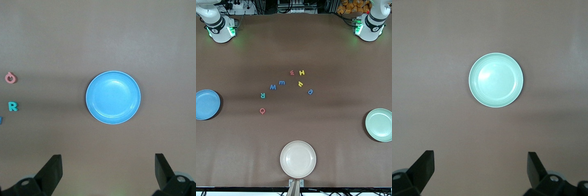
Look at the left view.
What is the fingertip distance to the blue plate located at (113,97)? 0.429 m
